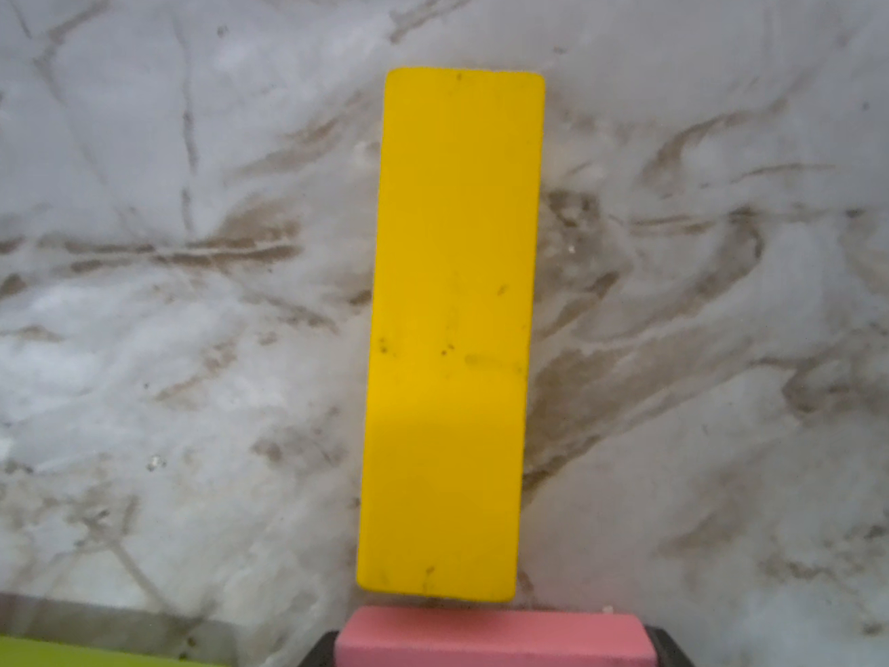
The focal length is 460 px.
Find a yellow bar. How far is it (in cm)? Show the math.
Location: (461, 119)
Endpoints: (372, 329), (529, 338)
Apparent span = √((529 − 372)² + (338 − 329)²) = 157 px
Physical span ≈ 2.9 cm
Depth = focal length × physical span ÷ apparent span = 460 × 2.9 ÷ 157 = 8.5 cm
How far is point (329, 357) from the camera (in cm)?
10.0
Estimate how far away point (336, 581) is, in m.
0.10
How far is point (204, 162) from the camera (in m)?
0.10
